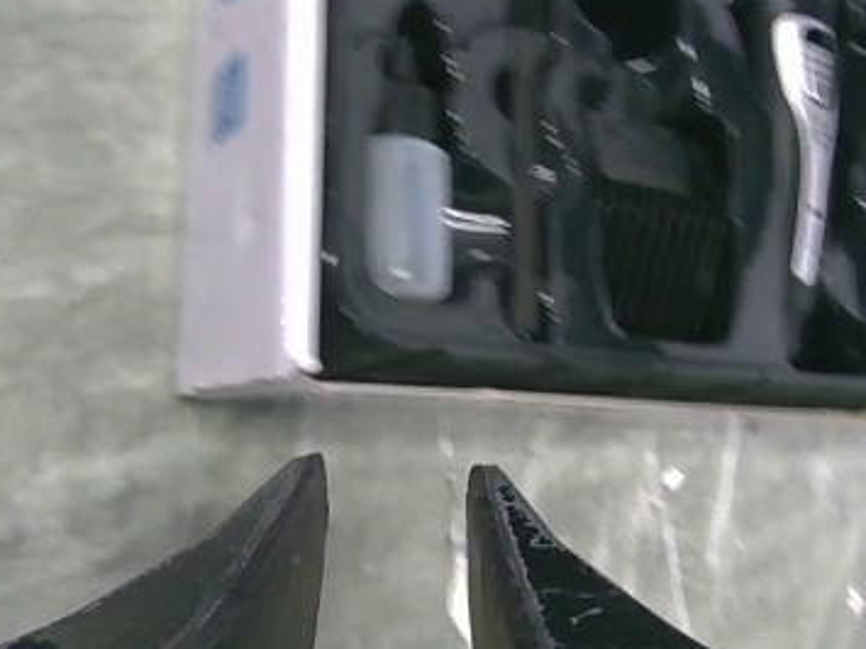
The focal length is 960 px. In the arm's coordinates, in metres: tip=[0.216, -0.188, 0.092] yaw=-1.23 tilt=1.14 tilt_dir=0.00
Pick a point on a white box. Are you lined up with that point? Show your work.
White box: pixel (254, 96)
Going straight down, the gripper lands at: (198, 489)
Offset right in the picture ≈ -0.011 m (as if seen from straight overhead; perspective puts the point's pixel right of the landing spot)
Offset up in the picture ≈ 0.073 m
Picture right, in the arm's axes = (cos(yaw), sin(yaw)) = (cos(-1.23), sin(-1.23)) = (0.334, -0.942)
Picture up, in the arm's axes = (-sin(yaw), cos(yaw)) = (0.942, 0.334)
Move = offset right × picture right + offset up × picture up = -0.011 × (0.334, -0.942) + 0.073 × (0.942, 0.334) = (0.065, 0.035) m
Goal = tip + move = (0.216, -0.188) + (0.065, 0.035) = (0.281, -0.153) m
Length of the move = √(0.065² + 0.035²) = 0.074 m
Lined up (within 0.02 m)? 0.074 ≥ 0.02, so no
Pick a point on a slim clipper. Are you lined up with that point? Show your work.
Slim clipper: pixel (798, 47)
Going straight down, the gripper lands at: (198, 489)
Offset right in the picture ≈ 0.150 m
Offset up in the picture ≈ 0.128 m
Picture right, in the arm's axes = (cos(yaw), sin(yaw)) = (cos(-1.23), sin(-1.23)) = (0.334, -0.942)
Picture up, in the arm's axes = (-sin(yaw), cos(yaw)) = (0.942, 0.334)
Move = offset right × picture right + offset up × picture up = 0.150 × (0.334, -0.942) + 0.128 × (0.942, 0.334) = (0.171, -0.099) m
Goal = tip + move = (0.216, -0.188) + (0.171, -0.099) = (0.387, -0.287) m
Length of the move = √(0.171² + (-0.099)²) = 0.198 m
Lined up (within 0.02 m)? 0.198 ≥ 0.02, so no
